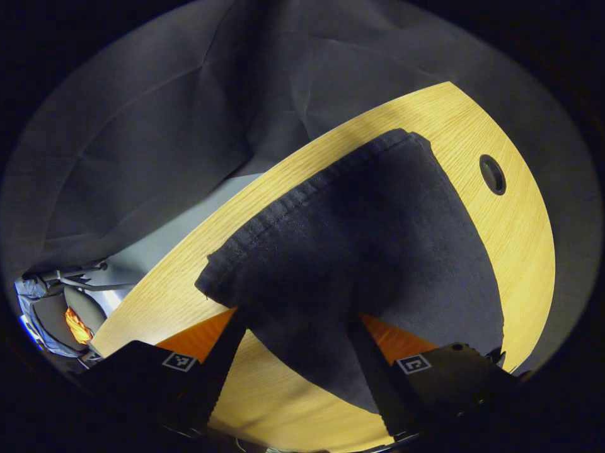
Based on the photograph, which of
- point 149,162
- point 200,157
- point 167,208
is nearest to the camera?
point 149,162

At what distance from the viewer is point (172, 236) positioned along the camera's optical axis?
2.736 feet

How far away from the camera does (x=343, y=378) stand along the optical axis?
14.3cm

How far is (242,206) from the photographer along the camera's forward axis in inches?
6.25

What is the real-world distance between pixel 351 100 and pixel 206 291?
58.0cm

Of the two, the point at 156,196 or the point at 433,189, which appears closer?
the point at 433,189

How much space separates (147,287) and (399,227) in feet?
0.818

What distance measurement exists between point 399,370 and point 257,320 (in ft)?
0.390

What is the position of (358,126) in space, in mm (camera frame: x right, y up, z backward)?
(55, 109, -166)

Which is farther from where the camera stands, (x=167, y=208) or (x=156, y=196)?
(x=167, y=208)

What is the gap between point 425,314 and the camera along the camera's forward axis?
15.0cm

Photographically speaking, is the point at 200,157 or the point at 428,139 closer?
the point at 428,139

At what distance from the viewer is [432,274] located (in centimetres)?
15.3

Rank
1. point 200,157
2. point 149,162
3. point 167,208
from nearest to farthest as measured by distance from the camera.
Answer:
point 149,162 → point 200,157 → point 167,208

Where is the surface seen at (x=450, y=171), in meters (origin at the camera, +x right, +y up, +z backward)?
(0.157, 0.067, -0.165)

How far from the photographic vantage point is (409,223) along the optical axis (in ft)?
0.509

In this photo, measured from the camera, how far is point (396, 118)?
0.551 ft

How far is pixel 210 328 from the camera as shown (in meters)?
0.106

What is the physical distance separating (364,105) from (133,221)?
3.124ft

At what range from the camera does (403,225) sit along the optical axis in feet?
0.508

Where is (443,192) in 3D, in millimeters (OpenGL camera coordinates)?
(136, 38, -158)

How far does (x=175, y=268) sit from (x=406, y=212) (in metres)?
0.212

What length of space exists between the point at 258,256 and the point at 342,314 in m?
0.088
